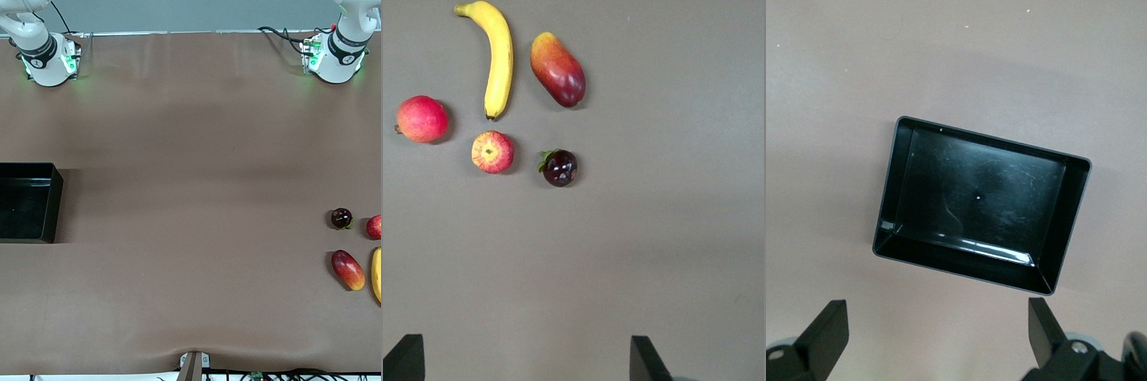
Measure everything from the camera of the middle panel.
What distance is the dark purple round fruit seen at (561, 167) from the robot's fingertips? Answer in centimetres.
43.1

In gripper coordinates, how is the small red-yellow apple seen at (492, 150) offset from the fingertips? Answer in centimetres. Use signs: + is left and down and forward.
(7.9, -13.9, 40.7)

